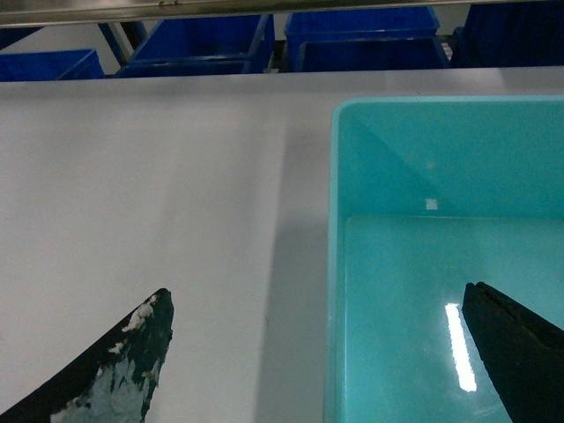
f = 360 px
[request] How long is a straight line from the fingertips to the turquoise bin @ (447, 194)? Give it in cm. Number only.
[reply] 16
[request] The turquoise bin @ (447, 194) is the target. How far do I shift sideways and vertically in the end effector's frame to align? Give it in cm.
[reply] 9 to the right, 3 down
